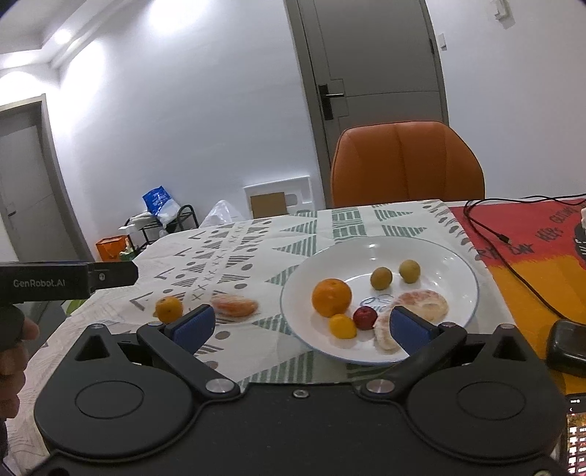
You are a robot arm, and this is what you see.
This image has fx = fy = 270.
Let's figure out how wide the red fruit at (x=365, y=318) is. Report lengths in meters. 0.023 meters
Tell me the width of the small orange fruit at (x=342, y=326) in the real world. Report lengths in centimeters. 2.6 centimeters
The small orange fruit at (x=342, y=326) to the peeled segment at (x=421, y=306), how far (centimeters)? 8.3 centimeters
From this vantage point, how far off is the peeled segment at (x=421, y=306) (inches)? 9.9 inches
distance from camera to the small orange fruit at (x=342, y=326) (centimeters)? 25.0 centimeters
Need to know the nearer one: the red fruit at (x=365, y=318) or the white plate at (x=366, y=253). The red fruit
